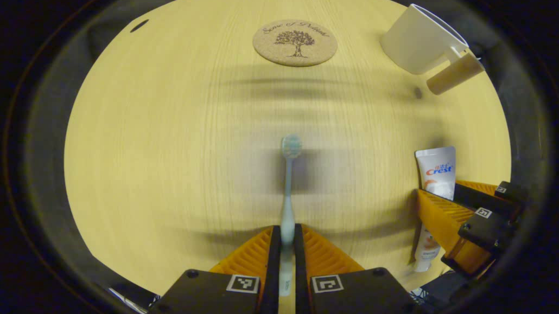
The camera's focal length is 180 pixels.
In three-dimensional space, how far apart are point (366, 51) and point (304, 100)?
~11.6 cm
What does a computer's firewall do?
Blocks unwanted network traffic
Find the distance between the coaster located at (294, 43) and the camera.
~14.6 cm
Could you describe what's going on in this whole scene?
A wide, fisheye view looks down on a pale wooden table, where orange-fingered grippers are holding a light-coloured toothbrush and a tube of Crest toothpaste. A coaster with a tree design and a white cup sit toward the far side of the table.
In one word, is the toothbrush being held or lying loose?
Held
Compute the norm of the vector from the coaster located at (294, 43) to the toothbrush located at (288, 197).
~17.3 cm
